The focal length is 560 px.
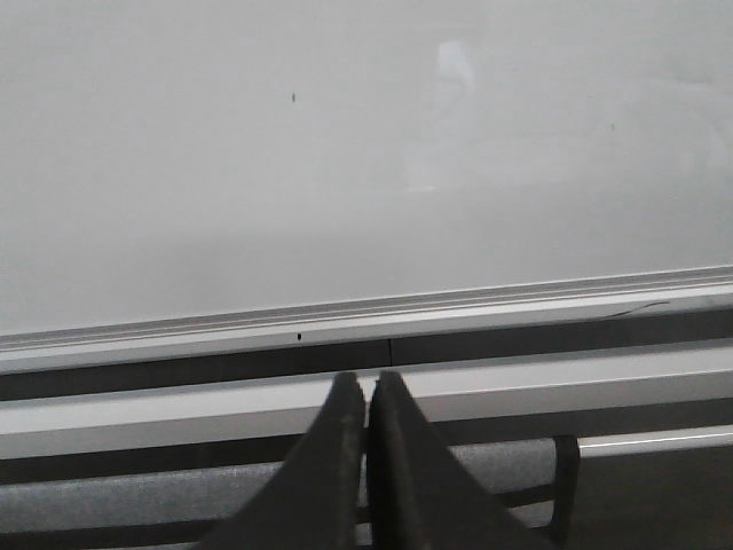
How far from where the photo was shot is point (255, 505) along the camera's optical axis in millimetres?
68

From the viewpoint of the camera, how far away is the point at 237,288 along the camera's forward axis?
0.211 m

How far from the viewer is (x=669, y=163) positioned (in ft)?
0.609

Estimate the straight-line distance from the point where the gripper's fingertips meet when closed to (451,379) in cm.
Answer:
12.8

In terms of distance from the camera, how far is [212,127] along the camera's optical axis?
6.94 inches

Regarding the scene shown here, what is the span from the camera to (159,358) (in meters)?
0.232

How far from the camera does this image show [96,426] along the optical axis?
0.797 feet

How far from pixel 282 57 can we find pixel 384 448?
4.72 inches

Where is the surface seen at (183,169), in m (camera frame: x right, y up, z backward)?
(-0.060, 0.027, -0.184)

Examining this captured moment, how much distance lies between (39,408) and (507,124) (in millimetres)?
220

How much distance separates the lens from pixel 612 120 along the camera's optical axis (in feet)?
0.582

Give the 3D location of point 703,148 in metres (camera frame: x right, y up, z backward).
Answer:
(0.108, 0.033, -0.183)

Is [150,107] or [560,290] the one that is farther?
[560,290]

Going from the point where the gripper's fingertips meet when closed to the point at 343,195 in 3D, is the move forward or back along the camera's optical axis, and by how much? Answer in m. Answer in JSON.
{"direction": "forward", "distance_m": 0.073}

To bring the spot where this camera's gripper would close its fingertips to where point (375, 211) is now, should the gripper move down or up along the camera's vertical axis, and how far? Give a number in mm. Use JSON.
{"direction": "up", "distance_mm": 47}

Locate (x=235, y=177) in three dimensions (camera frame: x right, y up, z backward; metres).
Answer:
(-0.043, 0.025, -0.185)

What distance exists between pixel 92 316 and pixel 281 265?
0.077 meters

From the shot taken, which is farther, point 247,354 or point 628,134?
point 247,354

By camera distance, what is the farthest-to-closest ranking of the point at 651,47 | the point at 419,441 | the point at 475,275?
the point at 475,275 > the point at 651,47 > the point at 419,441

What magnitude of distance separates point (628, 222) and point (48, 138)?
19.3 cm

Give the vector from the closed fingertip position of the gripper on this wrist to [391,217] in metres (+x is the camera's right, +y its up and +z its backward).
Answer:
(0.009, 0.045, -0.078)

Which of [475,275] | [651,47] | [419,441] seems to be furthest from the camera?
[475,275]

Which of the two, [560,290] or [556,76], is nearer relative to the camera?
[556,76]

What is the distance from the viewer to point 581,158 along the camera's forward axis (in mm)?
184

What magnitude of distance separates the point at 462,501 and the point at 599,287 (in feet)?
0.534

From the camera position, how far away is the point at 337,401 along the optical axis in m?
0.096
